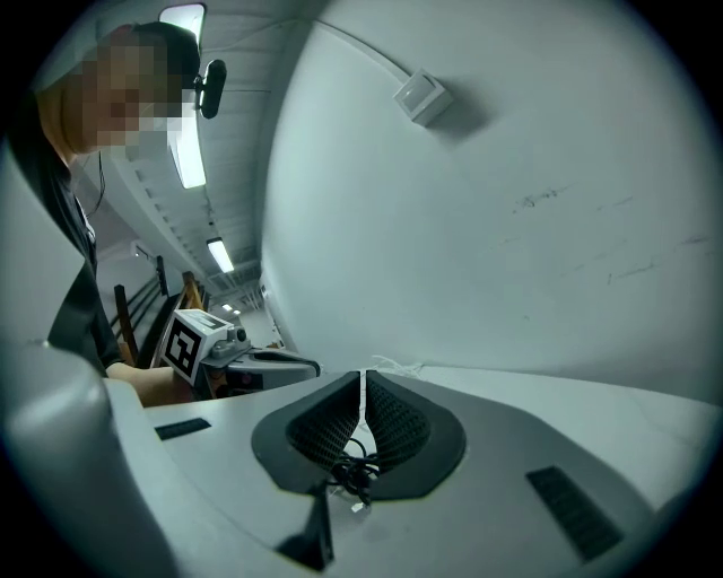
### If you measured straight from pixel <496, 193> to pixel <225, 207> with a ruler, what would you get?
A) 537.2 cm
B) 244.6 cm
B

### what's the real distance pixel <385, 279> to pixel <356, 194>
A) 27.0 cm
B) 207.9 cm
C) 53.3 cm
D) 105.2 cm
A

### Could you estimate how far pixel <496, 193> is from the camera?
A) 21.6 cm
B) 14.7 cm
A

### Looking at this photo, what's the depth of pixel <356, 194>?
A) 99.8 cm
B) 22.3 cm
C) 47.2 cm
C

